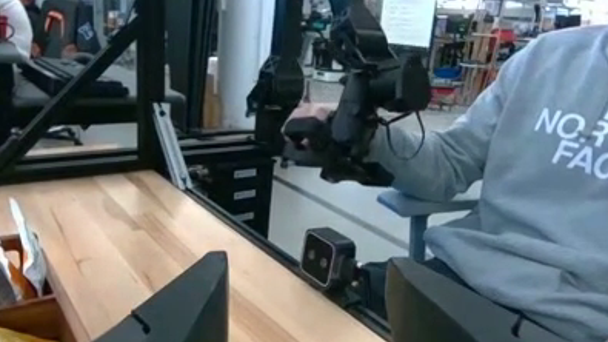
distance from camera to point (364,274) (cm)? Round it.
48 cm
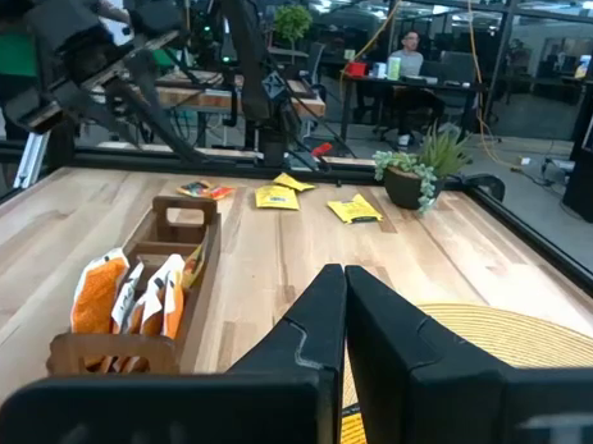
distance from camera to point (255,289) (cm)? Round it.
43 cm
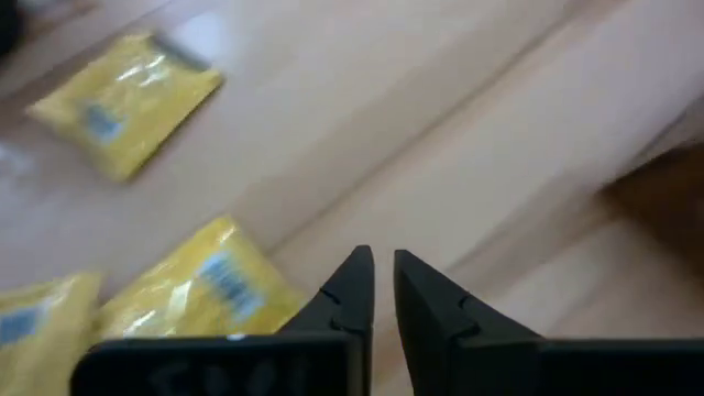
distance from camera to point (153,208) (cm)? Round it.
17 cm
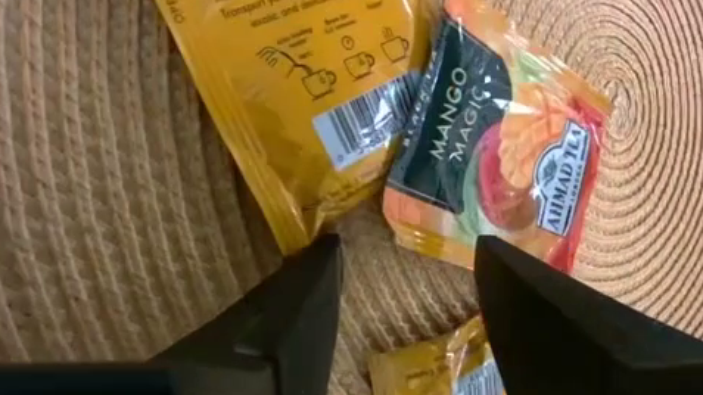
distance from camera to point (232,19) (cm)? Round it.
9 cm
